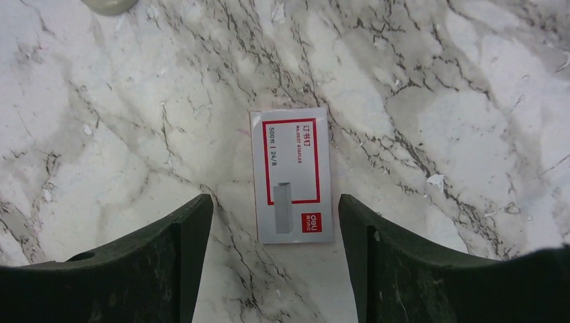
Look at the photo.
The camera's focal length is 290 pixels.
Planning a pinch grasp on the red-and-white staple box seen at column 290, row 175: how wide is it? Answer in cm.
4.0 centimetres.
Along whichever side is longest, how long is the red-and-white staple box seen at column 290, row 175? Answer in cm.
6.9 centimetres.
